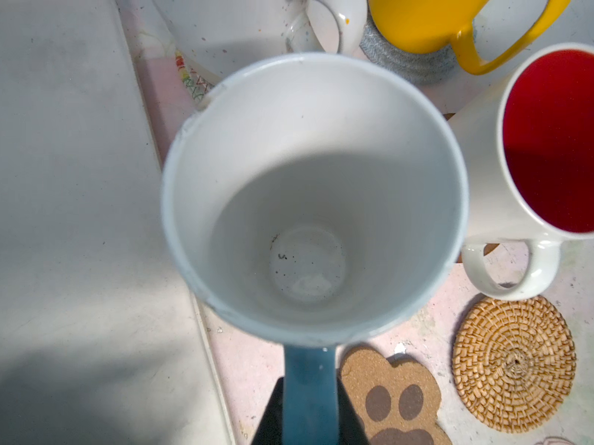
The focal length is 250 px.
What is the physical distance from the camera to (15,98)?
0.611 ft

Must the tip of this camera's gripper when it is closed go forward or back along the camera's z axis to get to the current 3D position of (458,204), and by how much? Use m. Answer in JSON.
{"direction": "back", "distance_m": 0.034}

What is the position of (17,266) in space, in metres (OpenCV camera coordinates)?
(-0.187, 0.027, 0.174)

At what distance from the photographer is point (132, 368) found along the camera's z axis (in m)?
0.172

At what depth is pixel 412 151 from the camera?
70mm

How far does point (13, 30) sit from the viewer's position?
19.2 centimetres

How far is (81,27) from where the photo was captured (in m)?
0.195

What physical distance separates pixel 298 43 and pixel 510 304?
23.5cm

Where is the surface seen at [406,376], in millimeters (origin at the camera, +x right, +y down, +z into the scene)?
(85, 111, 182)

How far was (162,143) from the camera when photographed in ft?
0.623

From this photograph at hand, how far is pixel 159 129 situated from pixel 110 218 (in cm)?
6.8

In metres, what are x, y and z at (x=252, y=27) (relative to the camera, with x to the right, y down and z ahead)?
(-0.021, -0.085, 0.126)

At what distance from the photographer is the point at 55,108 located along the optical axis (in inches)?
7.38

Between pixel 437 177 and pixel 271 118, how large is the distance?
0.049 m

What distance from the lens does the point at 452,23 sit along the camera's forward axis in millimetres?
165

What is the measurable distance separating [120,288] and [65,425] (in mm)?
91

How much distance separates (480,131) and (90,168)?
0.788 ft

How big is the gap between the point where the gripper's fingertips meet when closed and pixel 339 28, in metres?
0.141

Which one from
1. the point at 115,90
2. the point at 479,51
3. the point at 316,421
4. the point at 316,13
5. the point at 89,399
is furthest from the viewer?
the point at 479,51

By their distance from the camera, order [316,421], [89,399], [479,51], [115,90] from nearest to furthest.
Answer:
[316,421] → [89,399] → [115,90] → [479,51]

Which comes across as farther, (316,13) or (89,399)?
(89,399)

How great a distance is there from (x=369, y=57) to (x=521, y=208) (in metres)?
0.158

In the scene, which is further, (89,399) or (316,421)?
(89,399)

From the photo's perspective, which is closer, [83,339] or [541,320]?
[83,339]

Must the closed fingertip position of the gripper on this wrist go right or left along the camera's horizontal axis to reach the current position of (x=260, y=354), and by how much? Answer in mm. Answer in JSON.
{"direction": "left", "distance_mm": 30}

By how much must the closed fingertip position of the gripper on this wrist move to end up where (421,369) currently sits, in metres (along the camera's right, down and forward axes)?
(0.094, 0.049, 0.093)

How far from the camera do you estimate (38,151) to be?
183mm
